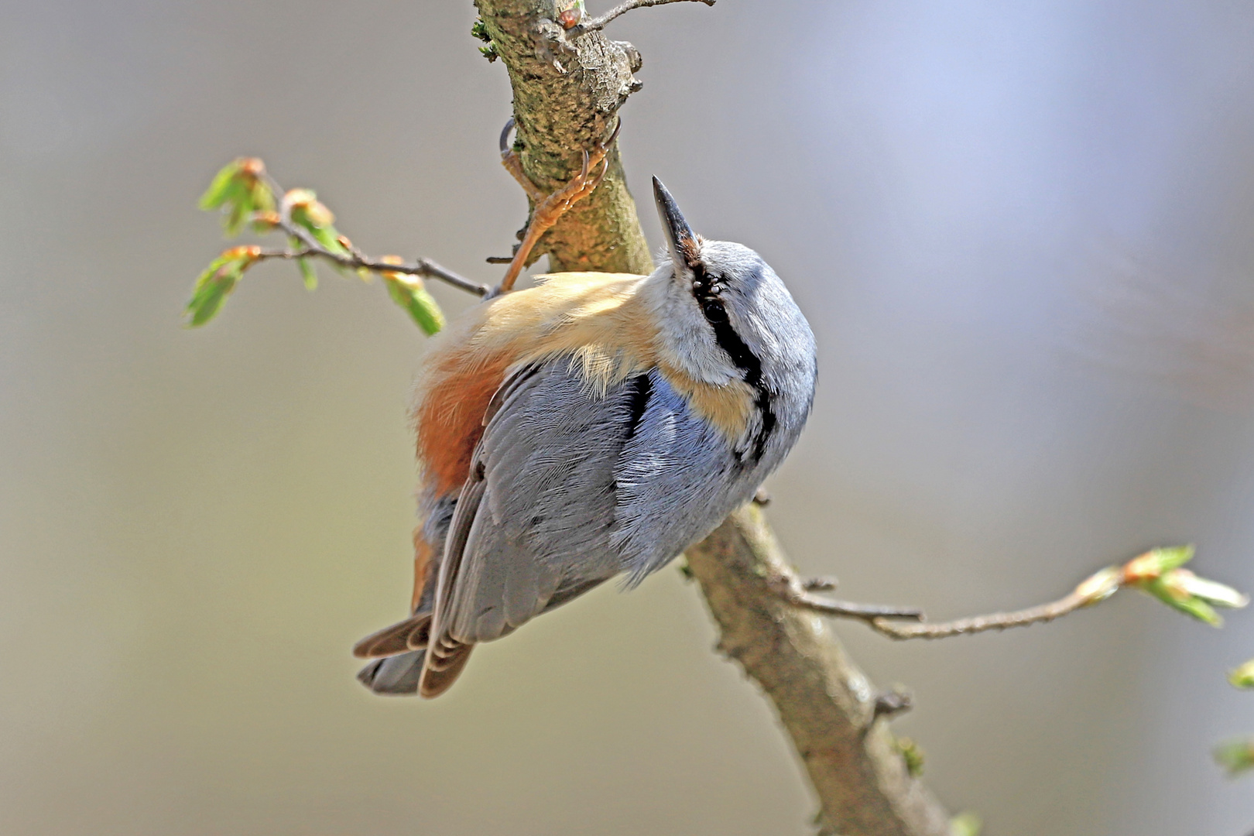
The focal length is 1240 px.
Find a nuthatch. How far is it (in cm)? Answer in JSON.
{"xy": [590, 439], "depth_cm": 24.2}
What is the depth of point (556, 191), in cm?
22.9
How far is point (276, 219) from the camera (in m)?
0.255
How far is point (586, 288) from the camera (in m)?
0.251
